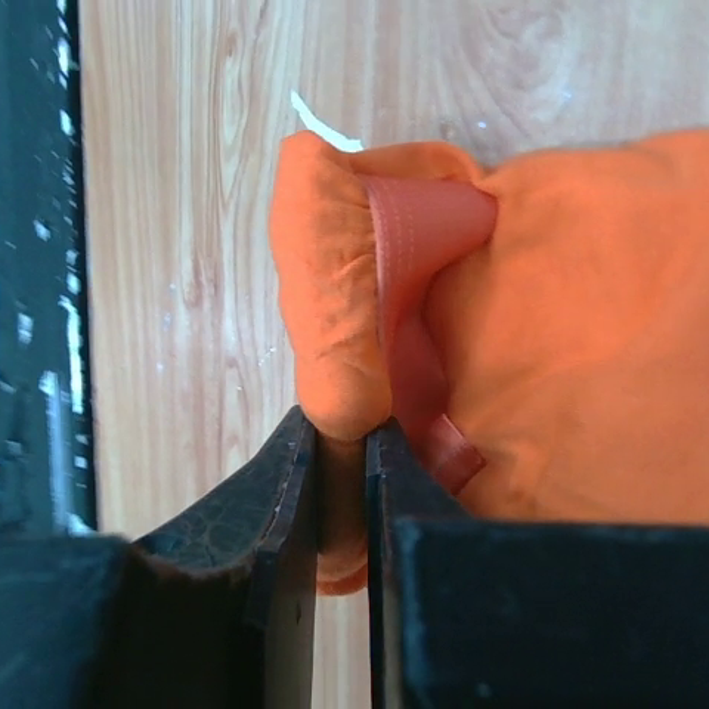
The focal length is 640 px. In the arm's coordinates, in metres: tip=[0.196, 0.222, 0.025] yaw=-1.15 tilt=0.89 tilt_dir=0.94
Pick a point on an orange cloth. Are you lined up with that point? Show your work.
Orange cloth: at (703, 333)
Spot straight below the gripper: (390, 410)
Offset right in the image: about 0.074 m
Offset up in the image: about 0.027 m
Image right, in the arm's axes = (cos(yaw), sin(yaw)) = (cos(-1.15), sin(-1.15)) = (0.408, -0.913)
Image up, in the arm's axes = (-sin(yaw), cos(yaw)) = (0.913, 0.408)
Move = offset right * image right + offset up * image up = 0.074 * (0.408, -0.913) + 0.027 * (0.913, 0.408) = (0.055, -0.057) m
New position = tip + move = (0.196, 0.222) + (0.055, -0.057) = (0.251, 0.165) m
Length of the move = sqrt(0.055^2 + (-0.057)^2) = 0.079 m
Lined up (within 0.02 m)? 0.079 >= 0.02, so no
